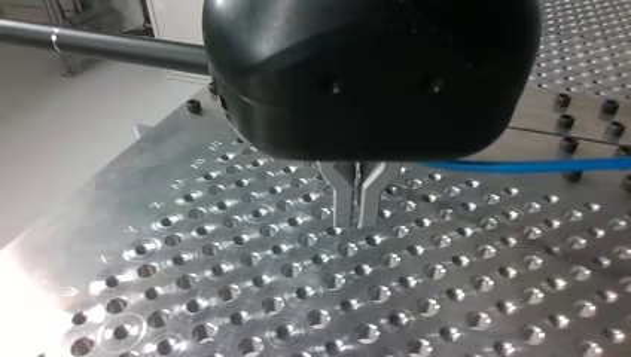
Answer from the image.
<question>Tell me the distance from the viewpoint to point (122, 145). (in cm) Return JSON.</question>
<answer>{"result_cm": 152.8}</answer>
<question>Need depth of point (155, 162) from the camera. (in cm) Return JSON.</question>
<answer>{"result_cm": 26.6}</answer>
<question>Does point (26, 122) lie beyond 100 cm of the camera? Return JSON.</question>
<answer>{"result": true}</answer>
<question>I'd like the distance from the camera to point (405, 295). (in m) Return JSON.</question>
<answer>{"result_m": 0.192}</answer>
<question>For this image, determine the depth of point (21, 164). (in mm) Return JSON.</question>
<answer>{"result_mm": 1463}</answer>
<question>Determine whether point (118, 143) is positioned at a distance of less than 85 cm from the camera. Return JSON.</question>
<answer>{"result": false}</answer>
